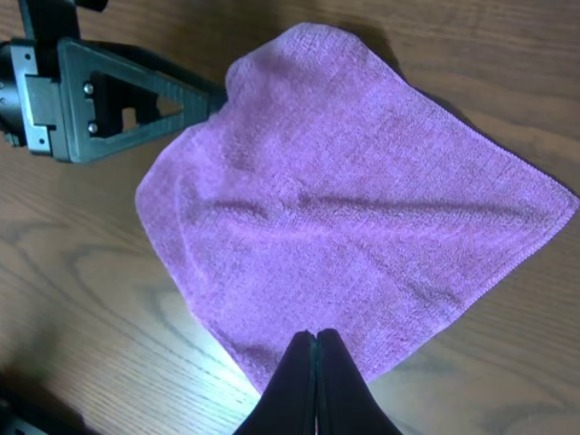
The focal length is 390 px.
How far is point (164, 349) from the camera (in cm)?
39.3
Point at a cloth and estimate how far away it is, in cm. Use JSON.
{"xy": [342, 215], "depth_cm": 33.7}
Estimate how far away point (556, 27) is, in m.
0.30
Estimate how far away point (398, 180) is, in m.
0.33
